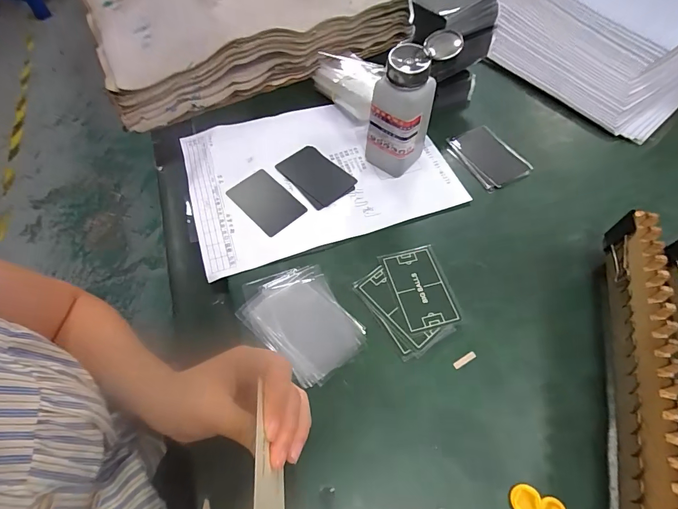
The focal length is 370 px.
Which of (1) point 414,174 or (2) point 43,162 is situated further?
(2) point 43,162

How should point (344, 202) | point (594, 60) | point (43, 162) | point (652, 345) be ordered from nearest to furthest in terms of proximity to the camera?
point (652, 345), point (344, 202), point (594, 60), point (43, 162)

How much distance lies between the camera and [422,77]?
34.0 centimetres

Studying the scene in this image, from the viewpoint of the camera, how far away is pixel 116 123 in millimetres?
1558

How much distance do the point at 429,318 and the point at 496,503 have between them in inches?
5.71

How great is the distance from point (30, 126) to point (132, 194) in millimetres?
654

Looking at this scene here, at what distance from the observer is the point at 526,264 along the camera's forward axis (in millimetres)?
371

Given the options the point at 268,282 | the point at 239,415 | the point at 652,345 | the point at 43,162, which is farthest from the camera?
the point at 43,162

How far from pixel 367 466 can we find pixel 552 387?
0.548 feet

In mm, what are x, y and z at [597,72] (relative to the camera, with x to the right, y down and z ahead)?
(336, -236, 478)

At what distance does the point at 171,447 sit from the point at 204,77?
414 millimetres

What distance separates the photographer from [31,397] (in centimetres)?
23.2

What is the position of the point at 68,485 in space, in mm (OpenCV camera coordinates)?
(-176, 150, 239)

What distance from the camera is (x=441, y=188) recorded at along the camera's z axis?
0.419 m

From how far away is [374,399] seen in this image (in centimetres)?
30.6

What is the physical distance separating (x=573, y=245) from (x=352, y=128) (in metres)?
0.288

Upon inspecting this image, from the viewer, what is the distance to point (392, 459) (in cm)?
28.5

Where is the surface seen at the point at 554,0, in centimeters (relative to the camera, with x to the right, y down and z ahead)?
(31.0, -36.6, 52.8)

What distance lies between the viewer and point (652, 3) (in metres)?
0.594

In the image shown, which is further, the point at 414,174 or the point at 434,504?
the point at 414,174

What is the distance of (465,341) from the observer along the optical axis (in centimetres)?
33.1

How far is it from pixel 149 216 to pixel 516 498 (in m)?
1.402
